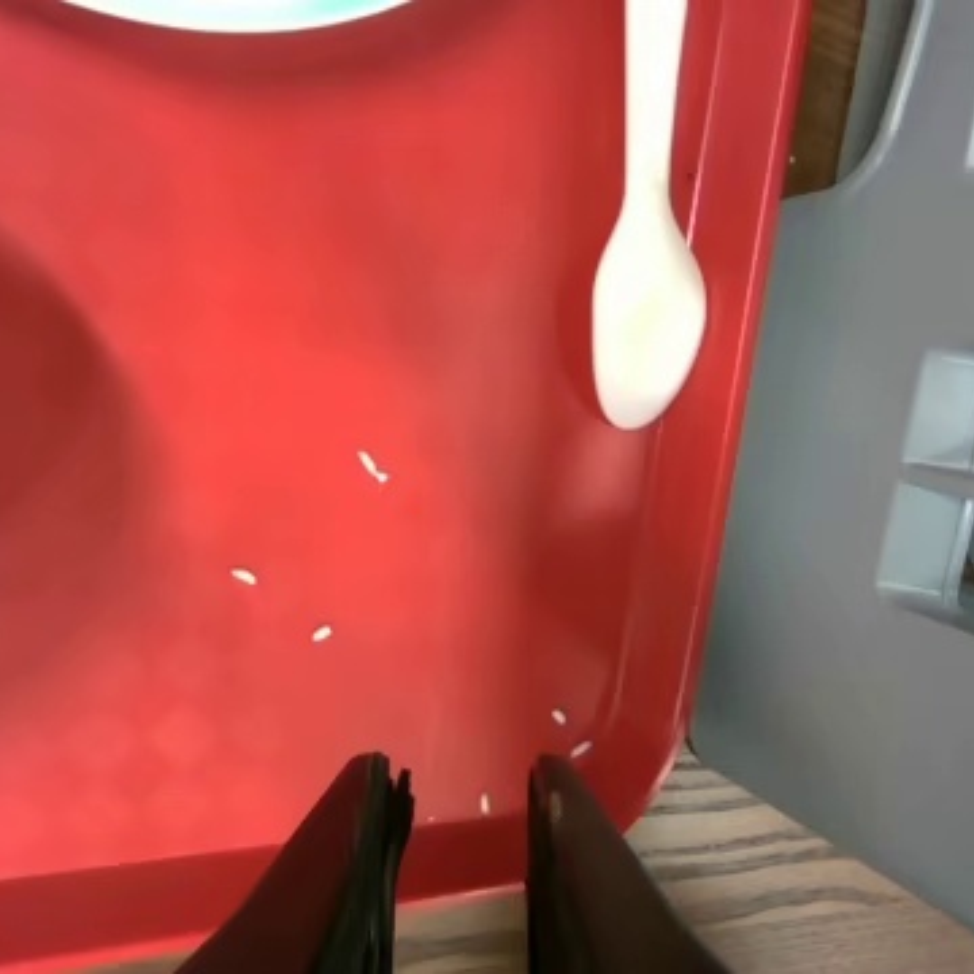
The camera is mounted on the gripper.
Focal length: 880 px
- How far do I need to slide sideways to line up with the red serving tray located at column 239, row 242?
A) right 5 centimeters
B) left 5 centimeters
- B
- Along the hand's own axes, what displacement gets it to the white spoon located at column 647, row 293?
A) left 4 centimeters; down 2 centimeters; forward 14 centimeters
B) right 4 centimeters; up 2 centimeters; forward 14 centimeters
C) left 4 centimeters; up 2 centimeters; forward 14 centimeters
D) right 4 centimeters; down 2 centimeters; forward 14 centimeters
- B
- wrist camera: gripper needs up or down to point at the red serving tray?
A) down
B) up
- B
